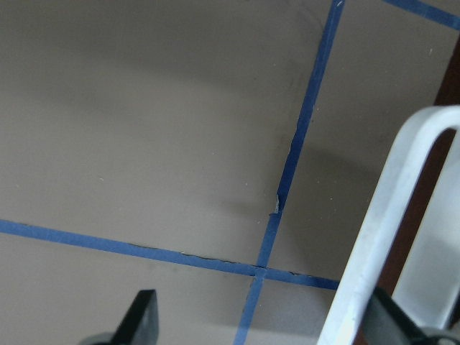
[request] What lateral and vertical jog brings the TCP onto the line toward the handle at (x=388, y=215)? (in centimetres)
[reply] Right: 6 centimetres, up: 4 centimetres.
